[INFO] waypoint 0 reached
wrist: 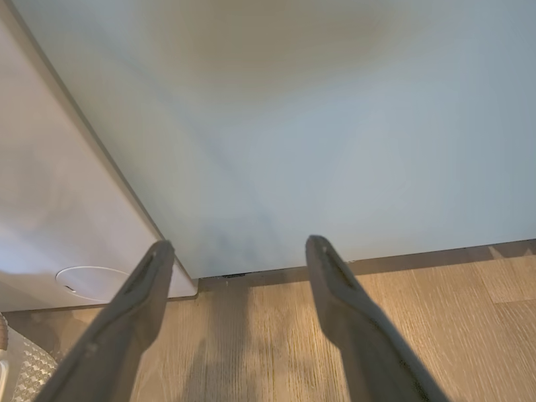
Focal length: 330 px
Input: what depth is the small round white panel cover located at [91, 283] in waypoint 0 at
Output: Depth: 0.390 m.
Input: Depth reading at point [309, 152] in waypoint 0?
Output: I'd estimate 0.250 m.
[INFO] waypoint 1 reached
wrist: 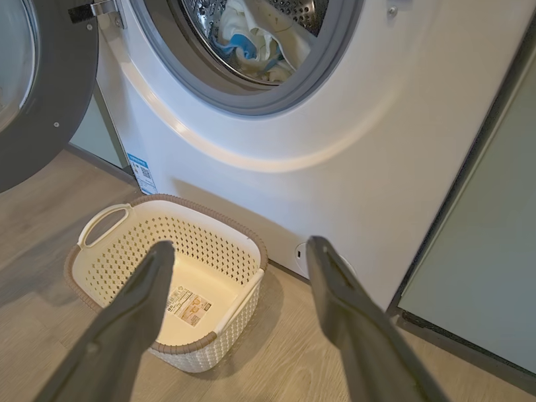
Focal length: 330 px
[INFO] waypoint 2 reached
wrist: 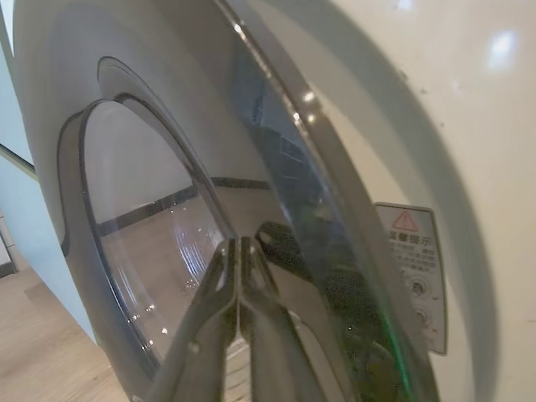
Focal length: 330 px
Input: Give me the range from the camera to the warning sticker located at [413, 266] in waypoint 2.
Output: Approximately 0.162 m.
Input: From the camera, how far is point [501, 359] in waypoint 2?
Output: The depth is 0.137 m.
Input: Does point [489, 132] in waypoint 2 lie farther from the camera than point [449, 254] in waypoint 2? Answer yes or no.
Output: no
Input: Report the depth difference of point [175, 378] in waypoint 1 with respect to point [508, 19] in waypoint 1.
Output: It's 0.258 m farther away.
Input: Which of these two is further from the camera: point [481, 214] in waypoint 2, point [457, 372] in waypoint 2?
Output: The more distant is point [457, 372] in waypoint 2.
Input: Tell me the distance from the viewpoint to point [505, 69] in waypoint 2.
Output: It's about 0.095 m away.
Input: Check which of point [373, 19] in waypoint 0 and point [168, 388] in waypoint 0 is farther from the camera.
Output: Point [168, 388] in waypoint 0 lies farther out.
